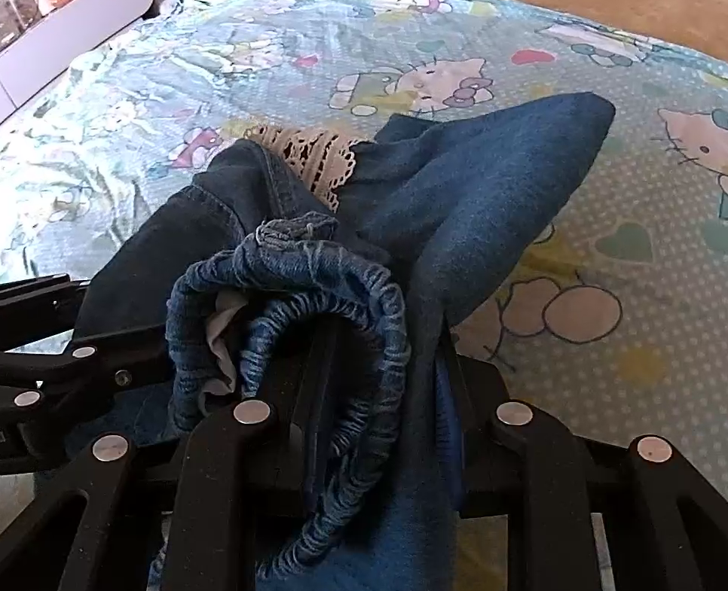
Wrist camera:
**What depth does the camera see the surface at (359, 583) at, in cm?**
Around 10.3 centimetres

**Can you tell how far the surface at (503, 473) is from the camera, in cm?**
Around 7.1 centimetres

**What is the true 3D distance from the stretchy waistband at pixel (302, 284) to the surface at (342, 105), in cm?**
Around 26.1 centimetres

